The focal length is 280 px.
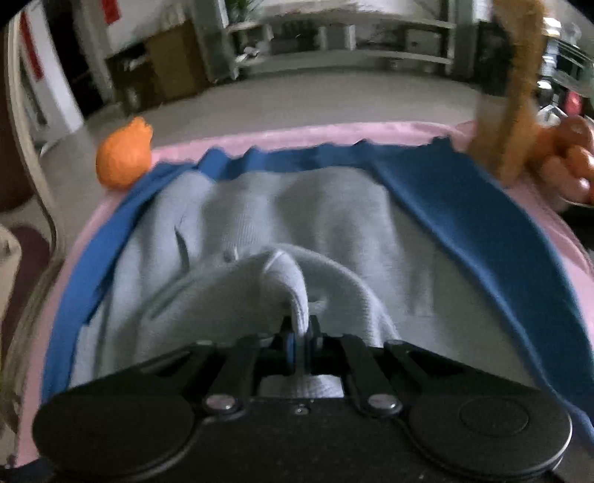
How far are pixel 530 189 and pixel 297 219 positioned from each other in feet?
1.048

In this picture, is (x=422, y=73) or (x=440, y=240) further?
(x=422, y=73)

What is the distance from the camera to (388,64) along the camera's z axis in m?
1.704

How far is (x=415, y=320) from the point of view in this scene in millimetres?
195

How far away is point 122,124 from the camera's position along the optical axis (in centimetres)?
174.1

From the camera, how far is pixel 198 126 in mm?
1398

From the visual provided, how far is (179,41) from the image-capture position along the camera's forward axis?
137.0 cm

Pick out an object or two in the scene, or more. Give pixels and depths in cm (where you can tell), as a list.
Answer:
- orange bottle (509, 97): 20.9 cm
- sweater (297, 230): 24.4 cm
- orange fruit (124, 156)

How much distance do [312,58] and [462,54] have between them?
1175mm

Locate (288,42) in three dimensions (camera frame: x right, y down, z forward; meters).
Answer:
(-0.105, -1.577, 1.585)

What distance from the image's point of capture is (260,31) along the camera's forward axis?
1.518m

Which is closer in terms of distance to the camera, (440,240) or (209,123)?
(440,240)

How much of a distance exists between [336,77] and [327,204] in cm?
184.5

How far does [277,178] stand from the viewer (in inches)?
11.61

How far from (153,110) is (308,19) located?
4.550 feet

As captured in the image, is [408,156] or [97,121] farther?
[97,121]

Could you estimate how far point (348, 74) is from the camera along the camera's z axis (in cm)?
166.2

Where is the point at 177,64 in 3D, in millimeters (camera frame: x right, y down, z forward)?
(-916, -1410, 1510)
